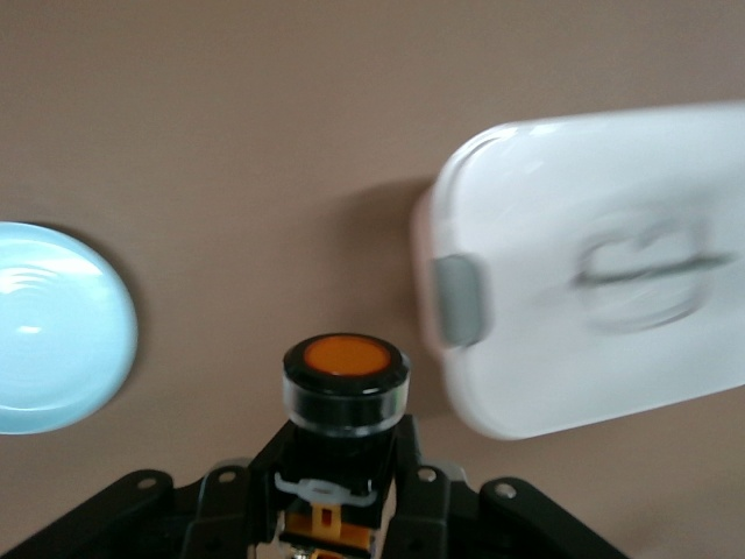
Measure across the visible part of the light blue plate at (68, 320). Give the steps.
True span ≈ 16.8 cm
Opposite edges: (68, 236), (68, 424)
Span in pixels = 424 − 236 = 188 px
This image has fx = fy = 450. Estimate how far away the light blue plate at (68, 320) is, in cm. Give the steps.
Distance = focal length × true span / span in pixels = 450 × 16.8 / 188 = 40.2 cm
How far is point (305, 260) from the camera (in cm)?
44.5
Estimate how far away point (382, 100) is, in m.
0.442
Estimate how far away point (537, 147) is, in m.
0.315
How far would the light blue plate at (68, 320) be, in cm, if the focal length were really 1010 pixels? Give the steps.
Distance = focal length × true span / span in pixels = 1010 × 16.8 / 188 = 90.3 cm
